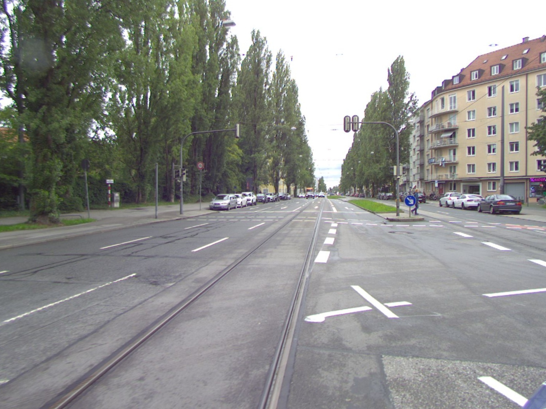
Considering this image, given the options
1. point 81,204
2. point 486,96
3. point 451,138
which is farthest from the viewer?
point 451,138

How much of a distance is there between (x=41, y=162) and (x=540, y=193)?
6094 cm

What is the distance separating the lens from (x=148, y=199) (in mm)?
37580

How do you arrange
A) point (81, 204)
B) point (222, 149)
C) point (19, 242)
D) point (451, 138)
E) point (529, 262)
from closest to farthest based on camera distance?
point (529, 262) → point (19, 242) → point (81, 204) → point (222, 149) → point (451, 138)

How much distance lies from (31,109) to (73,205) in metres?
11.2

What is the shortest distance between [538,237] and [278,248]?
8472 mm

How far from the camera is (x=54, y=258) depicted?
342 inches

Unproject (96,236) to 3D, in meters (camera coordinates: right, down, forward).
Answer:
(-6.34, 1.12, 13.37)

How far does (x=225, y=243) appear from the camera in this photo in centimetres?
1111

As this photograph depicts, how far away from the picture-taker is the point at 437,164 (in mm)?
69342

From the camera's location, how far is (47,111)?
15.0 meters

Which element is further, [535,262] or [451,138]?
[451,138]

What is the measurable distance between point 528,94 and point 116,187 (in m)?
56.0

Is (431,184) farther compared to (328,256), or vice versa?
(431,184)

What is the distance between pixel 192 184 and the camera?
49.1m

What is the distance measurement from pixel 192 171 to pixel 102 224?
3157 centimetres

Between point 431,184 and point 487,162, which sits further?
point 431,184

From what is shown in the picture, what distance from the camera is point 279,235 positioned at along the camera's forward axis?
12800 mm

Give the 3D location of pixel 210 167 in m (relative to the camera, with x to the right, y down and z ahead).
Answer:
(-9.03, -5.08, 54.78)

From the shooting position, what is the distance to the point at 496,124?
62523 mm

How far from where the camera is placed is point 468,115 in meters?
62.7

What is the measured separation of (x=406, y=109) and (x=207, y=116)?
1759 inches

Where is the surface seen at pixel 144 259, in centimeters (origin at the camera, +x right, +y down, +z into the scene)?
(-289, 118, 849)
